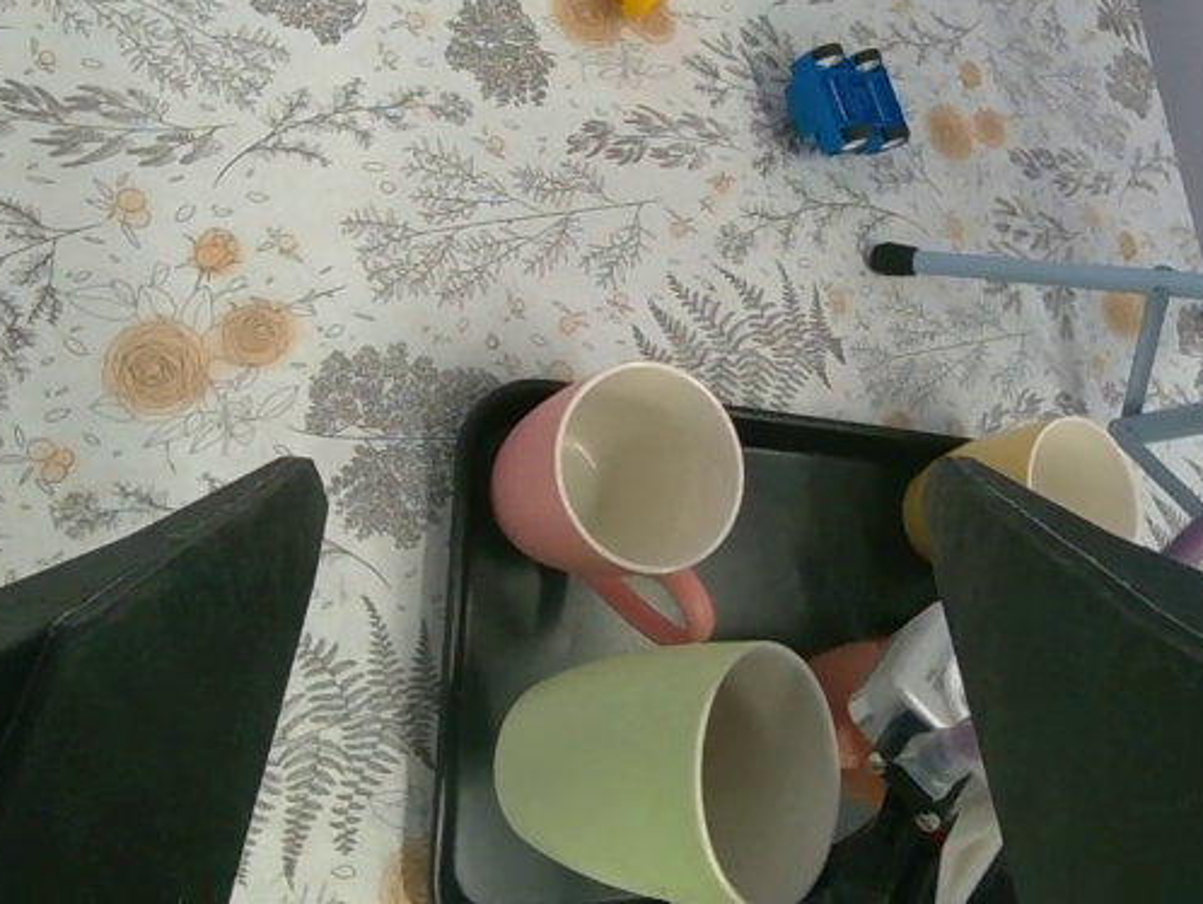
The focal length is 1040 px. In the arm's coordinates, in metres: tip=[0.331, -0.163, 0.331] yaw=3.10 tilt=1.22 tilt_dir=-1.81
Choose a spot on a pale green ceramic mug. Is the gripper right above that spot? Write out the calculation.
Pale green ceramic mug: pixel (665, 748)
Going straight down, the gripper lands at: (254, 586)
Gap right in the picture ≈ 0.098 m
Gap up in the picture ≈ -0.053 m
Picture right, in the arm's axes = (cos(yaw), sin(yaw)) = (cos(3.10), sin(3.10)) = (-0.999, 0.042)
Picture up, in the arm's axes = (-sin(yaw), cos(yaw)) = (-0.042, -0.999)
Move = gap right · picture right + gap up · picture up = 0.098 · (-0.999, 0.042) + (-0.053) · (-0.042, -0.999) = (-0.096, 0.057) m
New position = tip + move = (0.331, -0.163) + (-0.096, 0.057) = (0.235, -0.106) m
Distance to move = √((-0.096)² + 0.057²) = 0.112 m
Lined up (within 0.02 m)? 0.112 ≥ 0.02, so no
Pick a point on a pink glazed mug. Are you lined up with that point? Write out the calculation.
Pink glazed mug: pixel (622, 474)
Going straight down, the gripper lands at: (254, 586)
Gap right in the picture ≈ 0.146 m
Gap up in the picture ≈ 0.052 m
Picture right, in the arm's axes = (cos(yaw), sin(yaw)) = (cos(3.10), sin(3.10)) = (-0.999, 0.042)
Picture up, in the arm's axes = (-sin(yaw), cos(yaw)) = (-0.042, -0.999)
Move = gap right · picture right + gap up · picture up = 0.146 · (-0.999, 0.042) + 0.052 · (-0.042, -0.999) = (-0.148, -0.046) m
New position = tip + move = (0.331, -0.163) + (-0.148, -0.046) = (0.183, -0.209) m
Distance to move = √((-0.148)² + (-0.046)²) = 0.155 m
Lined up (within 0.02 m)? 0.155 ≥ 0.02, so no
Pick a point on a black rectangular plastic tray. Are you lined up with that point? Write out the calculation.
Black rectangular plastic tray: pixel (815, 576)
Going straight down, the gripper lands at: (254, 586)
Gap right in the picture ≈ 0.280 m
Gap up in the picture ≈ 0.015 m
Picture right, in the arm's axes = (cos(yaw), sin(yaw)) = (cos(3.10), sin(3.10)) = (-0.999, 0.042)
Picture up, in the arm's axes = (-sin(yaw), cos(yaw)) = (-0.042, -0.999)
Move = gap right · picture right + gap up · picture up = 0.280 · (-0.999, 0.042) + 0.015 · (-0.042, -0.999) = (-0.280, -0.003) m
New position = tip + move = (0.331, -0.163) + (-0.280, -0.003) = (0.051, -0.166) m
Distance to move = √((-0.280)² + (-0.003)²) = 0.280 m
Lined up (within 0.02 m)? 0.280 ≥ 0.02, so no
